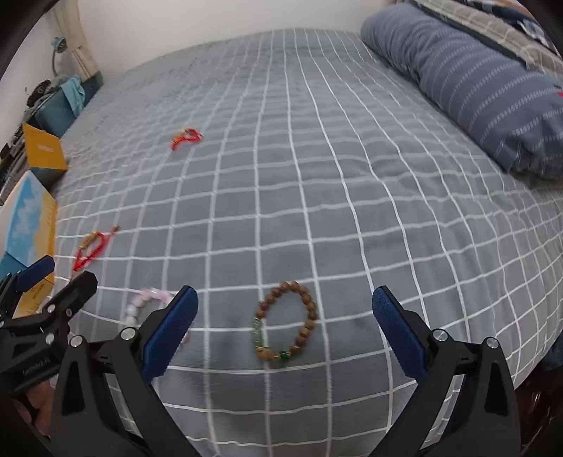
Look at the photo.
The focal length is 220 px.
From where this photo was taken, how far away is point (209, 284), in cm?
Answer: Point (209, 284) sits about 18.7 cm away.
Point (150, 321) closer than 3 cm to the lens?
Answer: no
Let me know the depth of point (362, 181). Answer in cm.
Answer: Depth: 24.2 cm.
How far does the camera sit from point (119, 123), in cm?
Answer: Looks like 44.1 cm.
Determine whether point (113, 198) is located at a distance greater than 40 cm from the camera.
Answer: no
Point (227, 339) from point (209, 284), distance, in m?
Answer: 0.054 m
